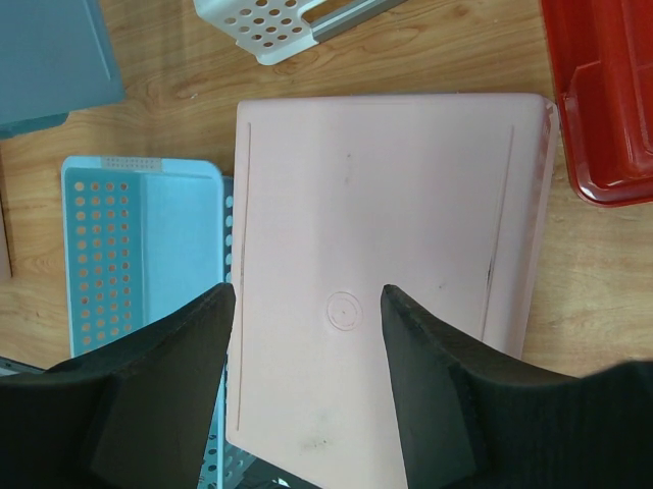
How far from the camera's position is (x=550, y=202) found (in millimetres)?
263

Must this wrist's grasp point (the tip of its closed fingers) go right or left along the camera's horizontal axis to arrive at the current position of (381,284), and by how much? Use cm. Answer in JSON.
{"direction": "right", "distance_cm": 4.1}

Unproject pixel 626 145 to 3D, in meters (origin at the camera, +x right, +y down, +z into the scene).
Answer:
(0.139, -0.044, 0.180)

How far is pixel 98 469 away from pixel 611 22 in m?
0.244

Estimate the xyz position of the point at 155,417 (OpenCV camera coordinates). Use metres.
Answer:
(-0.034, 0.036, 0.080)

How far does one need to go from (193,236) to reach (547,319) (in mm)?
335

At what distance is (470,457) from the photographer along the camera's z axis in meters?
0.065

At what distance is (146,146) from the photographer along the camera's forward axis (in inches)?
17.41

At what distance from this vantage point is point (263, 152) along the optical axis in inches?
10.53

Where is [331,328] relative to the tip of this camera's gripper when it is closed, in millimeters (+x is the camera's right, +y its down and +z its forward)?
(11, 37, 108)

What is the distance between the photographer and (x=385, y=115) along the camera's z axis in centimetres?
22.6

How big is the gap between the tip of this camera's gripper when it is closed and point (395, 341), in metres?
0.041

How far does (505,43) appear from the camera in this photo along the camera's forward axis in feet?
0.869

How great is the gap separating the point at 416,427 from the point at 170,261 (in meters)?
0.399

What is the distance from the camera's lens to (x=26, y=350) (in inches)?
24.86

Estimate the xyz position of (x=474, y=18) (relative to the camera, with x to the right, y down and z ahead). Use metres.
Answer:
(0.105, -0.155, 0.272)

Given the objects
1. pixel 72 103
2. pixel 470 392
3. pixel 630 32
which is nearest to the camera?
pixel 470 392

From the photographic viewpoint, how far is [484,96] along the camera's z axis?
0.202 m

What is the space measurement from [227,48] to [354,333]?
29.3 centimetres

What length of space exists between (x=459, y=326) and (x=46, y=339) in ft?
2.078

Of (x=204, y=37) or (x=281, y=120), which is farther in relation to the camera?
(x=204, y=37)

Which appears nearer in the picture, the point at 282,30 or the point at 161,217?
the point at 282,30

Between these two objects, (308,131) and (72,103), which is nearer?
(308,131)

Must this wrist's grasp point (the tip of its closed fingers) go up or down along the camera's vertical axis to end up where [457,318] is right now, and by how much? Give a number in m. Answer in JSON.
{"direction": "down", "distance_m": 0.023}

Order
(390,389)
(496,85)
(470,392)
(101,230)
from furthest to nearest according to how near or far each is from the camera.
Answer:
(101,230)
(496,85)
(390,389)
(470,392)

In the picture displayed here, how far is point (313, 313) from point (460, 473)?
0.632 feet

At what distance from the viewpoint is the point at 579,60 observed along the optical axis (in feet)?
0.798
